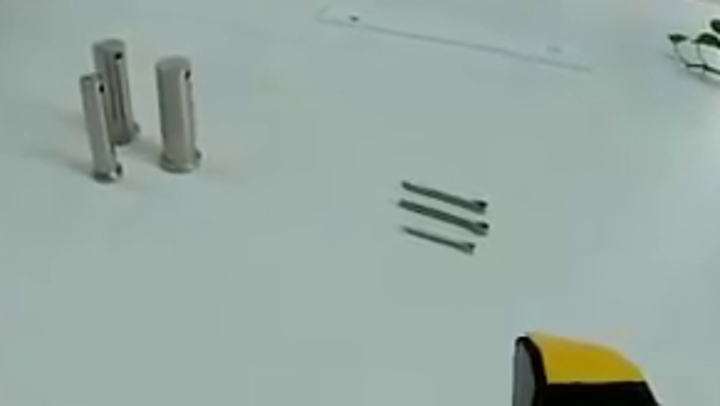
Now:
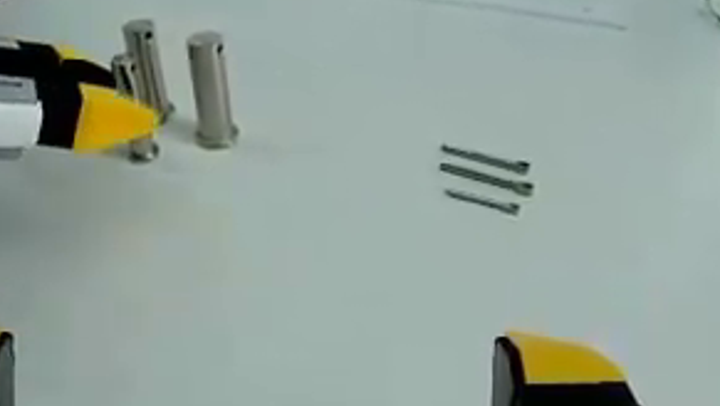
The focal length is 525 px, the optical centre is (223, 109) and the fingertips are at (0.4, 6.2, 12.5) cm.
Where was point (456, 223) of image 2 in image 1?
[414, 259]
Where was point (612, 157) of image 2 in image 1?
[571, 198]
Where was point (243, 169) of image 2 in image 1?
[206, 192]
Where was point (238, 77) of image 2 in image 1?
[203, 103]
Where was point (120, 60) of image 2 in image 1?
[88, 80]
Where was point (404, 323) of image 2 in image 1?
[360, 354]
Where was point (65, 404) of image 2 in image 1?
out of view
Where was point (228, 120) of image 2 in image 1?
[192, 145]
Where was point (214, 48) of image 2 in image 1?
[181, 73]
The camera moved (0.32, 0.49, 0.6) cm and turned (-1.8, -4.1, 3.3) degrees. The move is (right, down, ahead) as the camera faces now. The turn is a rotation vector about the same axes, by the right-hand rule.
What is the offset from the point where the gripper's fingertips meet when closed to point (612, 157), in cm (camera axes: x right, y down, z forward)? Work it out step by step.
In image 1: (571, 198)
Lens distortion: too large to triangulate
Depth ≈ 24.7 cm
Right of the camera ≈ 23.0 cm
Down from the camera ≈ 2.8 cm
From the fingertips = (right, down, depth) - fingertips = (23.0, 2.8, 24.7) - (0.4, 6.2, 12.5) = (22.6, -3.4, 12.2) cm
Is that point where the fingertips would close? no
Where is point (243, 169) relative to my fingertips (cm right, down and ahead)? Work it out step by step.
In image 1: (206, 192)
Lens distortion: small
Corrected for the turn = (206, 192) rotated by (1.8, 4.1, -3.3) degrees = (248, 175)
Disparity in y = 175 - 169 = 6 px, too small to triangulate
Depth ≈ 28.1 cm
Right of the camera = (x - centre x) × depth / focal length = (243 - 223) × 28.1 / 525 = 1.1 cm
Down from the camera = (y - centre y) × depth / focal length = (169 - 109) × 28.1 / 525 = 3.2 cm
From the fingertips = (right, down, depth) - fingertips = (1.1, 3.2, 28.1) - (0.4, 6.2, 12.5) = (0.7, -3.0, 15.6) cm
Is that point where the fingertips would close? no
